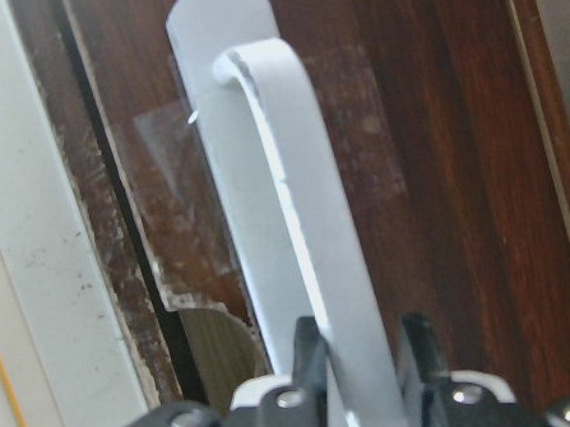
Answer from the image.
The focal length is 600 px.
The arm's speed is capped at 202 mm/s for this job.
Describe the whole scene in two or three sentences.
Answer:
A close, tilted view shows a dark reddish-brown wood-look panel with a long white handle mounted on a white backing plate. Clear tape seems to be stuck to the panel around the plate, and the panel's edge looks chipped and worn near a pale frame on the left. Dark gripper fingers reach in from the bottom, on either side of the handle.
which one closer to camera, the white bar @ x=287, y=184 or the spot at x=566, y=372?
Answer:
The white bar @ x=287, y=184 is nearer the lens.
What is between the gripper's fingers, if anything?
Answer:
A white pull handle
Estimate the real-world distance between the spot at x=22, y=272 and the white bar @ x=287, y=184.
Answer:
The distance is about 114 millimeters.
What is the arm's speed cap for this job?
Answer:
202 mm/s
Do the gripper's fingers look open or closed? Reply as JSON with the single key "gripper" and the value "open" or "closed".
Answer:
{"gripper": "open"}
